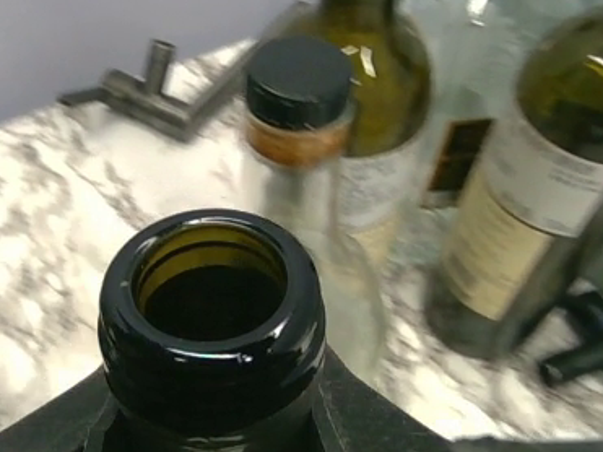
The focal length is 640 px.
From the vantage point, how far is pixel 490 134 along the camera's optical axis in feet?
1.02

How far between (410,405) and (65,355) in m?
0.21

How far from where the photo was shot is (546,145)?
0.27 meters

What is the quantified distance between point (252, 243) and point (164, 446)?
33 mm

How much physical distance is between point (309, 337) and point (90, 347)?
0.33m

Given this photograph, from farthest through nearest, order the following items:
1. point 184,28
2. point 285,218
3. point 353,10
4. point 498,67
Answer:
point 184,28 → point 498,67 → point 353,10 → point 285,218

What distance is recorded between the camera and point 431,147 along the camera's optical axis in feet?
1.16

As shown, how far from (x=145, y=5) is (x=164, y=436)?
51.3 centimetres

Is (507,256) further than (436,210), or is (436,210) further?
(436,210)

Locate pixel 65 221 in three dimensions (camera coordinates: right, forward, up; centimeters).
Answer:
(-16.7, 44.2, 0.3)

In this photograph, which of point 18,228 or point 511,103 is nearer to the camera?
point 511,103

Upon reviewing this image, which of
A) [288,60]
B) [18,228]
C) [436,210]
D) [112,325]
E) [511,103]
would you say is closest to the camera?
[112,325]

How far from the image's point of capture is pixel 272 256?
98 mm

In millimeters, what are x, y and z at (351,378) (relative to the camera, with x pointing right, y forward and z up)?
(8, 107, -26)

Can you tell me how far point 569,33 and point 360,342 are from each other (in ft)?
0.50

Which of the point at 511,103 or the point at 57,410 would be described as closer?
the point at 57,410

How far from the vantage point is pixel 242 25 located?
24.07 inches

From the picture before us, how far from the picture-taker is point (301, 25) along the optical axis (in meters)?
0.25

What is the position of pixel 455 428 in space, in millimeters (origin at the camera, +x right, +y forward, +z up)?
(89, 371, -118)

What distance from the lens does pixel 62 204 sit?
452 millimetres

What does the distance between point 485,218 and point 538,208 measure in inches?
1.33

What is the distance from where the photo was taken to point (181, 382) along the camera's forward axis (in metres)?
0.08

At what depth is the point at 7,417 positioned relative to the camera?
13.84 inches
